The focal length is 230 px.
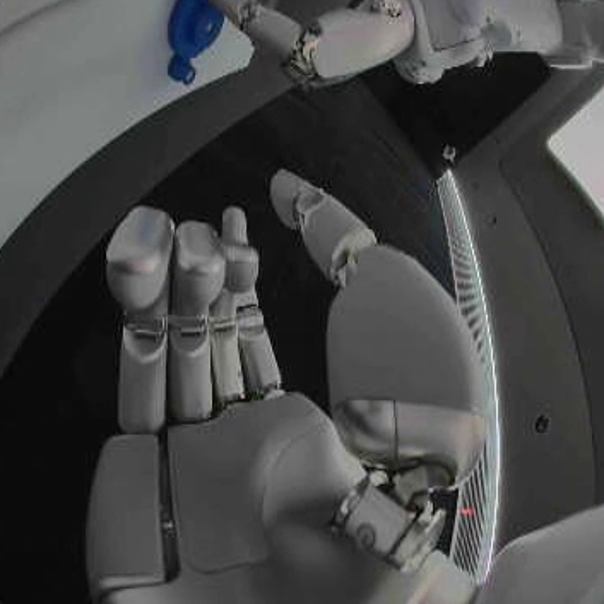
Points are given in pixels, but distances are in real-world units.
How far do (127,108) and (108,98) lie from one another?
0.086 ft

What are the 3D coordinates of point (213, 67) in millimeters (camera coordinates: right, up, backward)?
(-100, 212, -189)

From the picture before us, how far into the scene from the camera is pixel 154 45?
3.94 inches

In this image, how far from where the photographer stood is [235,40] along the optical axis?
0.183 meters

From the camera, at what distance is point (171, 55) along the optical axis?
0.123 m

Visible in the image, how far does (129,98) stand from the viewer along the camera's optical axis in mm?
115

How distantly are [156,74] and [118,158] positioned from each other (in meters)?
0.076

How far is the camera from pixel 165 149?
22.2cm

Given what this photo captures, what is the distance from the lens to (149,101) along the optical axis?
13.9 centimetres

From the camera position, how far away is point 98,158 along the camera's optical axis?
4.99 inches

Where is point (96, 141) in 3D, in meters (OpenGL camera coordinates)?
(-0.161, 0.095, -0.112)

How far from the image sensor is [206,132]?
0.298m

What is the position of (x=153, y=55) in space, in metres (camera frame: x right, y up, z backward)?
(-0.113, 0.147, -0.106)

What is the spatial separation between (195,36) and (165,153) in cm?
14.8

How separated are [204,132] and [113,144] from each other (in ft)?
0.617

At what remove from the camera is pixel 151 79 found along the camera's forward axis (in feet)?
0.401

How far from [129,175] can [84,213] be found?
63mm

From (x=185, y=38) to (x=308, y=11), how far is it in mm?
318
